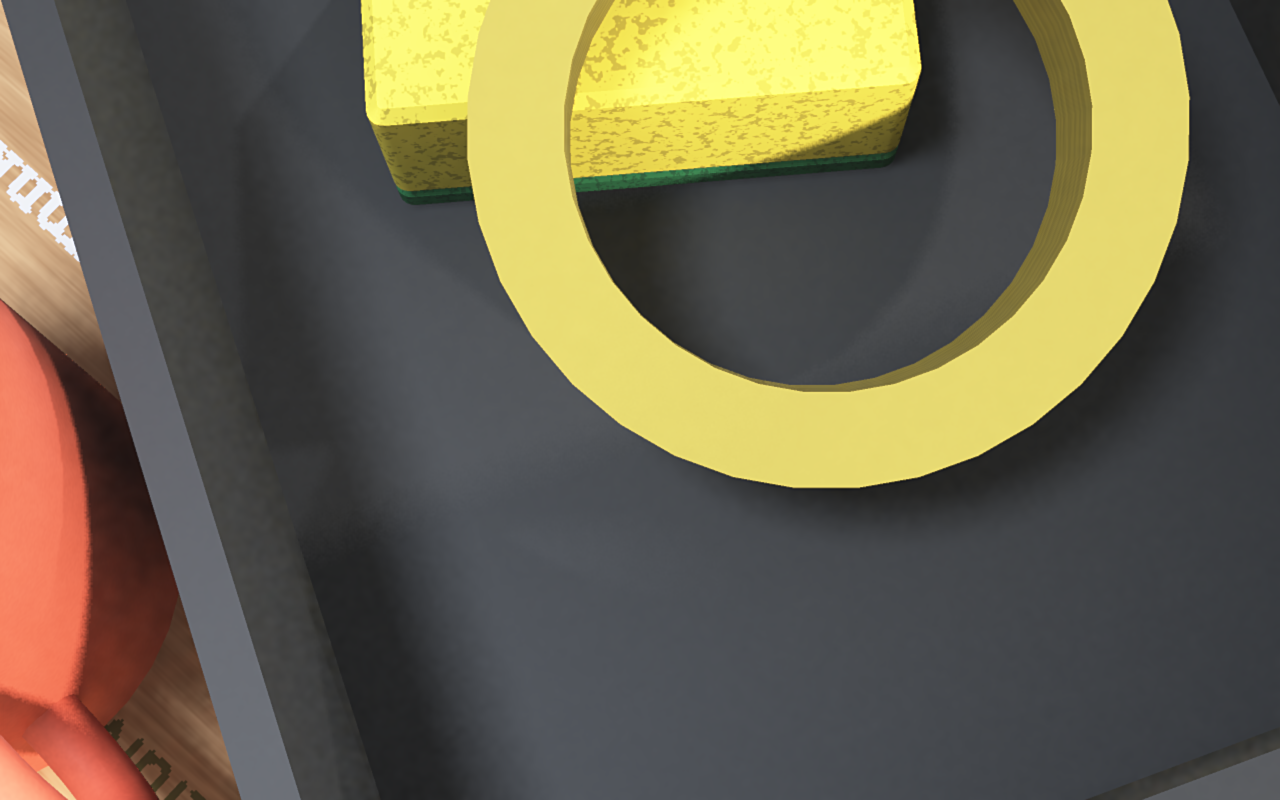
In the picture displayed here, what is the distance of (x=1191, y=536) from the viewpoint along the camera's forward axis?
1.038 feet

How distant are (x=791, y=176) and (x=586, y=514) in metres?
0.07

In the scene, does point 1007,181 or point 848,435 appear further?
point 1007,181

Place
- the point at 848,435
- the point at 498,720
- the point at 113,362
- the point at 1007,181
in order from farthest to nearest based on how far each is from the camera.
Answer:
1. the point at 1007,181
2. the point at 498,720
3. the point at 848,435
4. the point at 113,362

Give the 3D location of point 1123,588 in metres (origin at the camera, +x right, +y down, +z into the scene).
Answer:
(0.080, 0.031, 0.315)

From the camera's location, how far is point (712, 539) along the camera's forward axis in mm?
318

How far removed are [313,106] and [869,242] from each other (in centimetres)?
10.1

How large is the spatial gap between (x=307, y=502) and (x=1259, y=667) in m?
0.16

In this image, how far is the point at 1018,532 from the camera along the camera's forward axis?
0.32m

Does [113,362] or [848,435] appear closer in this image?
[113,362]

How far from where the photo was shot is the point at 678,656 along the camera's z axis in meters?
0.31

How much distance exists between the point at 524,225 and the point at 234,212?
82 millimetres

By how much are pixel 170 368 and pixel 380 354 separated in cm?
7.5

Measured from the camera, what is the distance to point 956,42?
33.9 cm

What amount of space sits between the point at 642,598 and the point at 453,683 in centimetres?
3.4

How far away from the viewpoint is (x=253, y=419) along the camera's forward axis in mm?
317

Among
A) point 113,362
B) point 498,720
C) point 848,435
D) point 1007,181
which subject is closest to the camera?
point 113,362

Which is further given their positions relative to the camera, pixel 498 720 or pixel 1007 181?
pixel 1007 181

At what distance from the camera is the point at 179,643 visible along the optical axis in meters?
0.32

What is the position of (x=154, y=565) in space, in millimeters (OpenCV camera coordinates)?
(-78, 27, 305)

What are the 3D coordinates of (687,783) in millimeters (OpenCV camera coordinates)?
(8, 62, 308)

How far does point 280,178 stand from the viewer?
1.100ft

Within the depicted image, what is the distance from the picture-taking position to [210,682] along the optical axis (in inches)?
9.53
